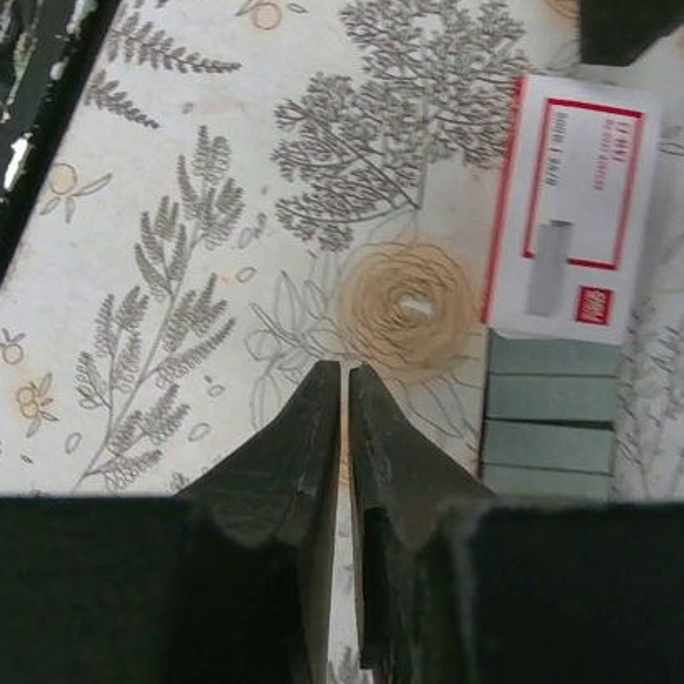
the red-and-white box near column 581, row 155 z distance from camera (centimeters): 19
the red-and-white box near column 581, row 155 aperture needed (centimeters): 4
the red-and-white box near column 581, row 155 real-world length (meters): 0.07
